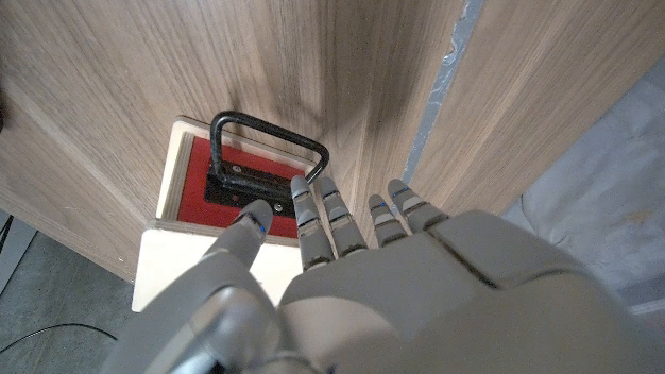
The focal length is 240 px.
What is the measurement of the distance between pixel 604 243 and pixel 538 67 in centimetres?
26.9

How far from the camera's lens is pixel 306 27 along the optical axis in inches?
7.20

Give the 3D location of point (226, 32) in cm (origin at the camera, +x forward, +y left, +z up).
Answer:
(17.4, 7.7, 10.3)

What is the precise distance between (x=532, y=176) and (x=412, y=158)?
0.866 ft

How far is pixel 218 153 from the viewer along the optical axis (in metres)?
0.18

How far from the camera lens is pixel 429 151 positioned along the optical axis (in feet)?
1.04

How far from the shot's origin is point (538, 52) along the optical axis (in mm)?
245

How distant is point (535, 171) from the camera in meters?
0.41

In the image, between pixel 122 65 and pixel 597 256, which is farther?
pixel 597 256

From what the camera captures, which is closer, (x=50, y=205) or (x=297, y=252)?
(x=297, y=252)

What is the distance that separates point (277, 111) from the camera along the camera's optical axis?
22.7cm

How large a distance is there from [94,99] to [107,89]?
0.01m

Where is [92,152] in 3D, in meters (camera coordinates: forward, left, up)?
(0.216, 0.224, 0.030)

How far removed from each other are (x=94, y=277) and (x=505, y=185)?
1.41m

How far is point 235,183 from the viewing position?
202mm

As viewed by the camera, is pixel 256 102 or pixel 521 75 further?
pixel 521 75

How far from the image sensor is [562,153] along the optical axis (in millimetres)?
389

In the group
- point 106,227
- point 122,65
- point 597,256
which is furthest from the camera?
point 597,256

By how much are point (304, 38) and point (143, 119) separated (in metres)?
0.15

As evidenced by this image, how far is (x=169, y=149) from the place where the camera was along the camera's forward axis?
220 mm

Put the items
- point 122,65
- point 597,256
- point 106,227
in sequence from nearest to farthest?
point 122,65 < point 106,227 < point 597,256

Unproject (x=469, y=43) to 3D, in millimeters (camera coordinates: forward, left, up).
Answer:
(222, -124, 120)

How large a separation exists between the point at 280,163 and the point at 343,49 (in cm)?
12.0
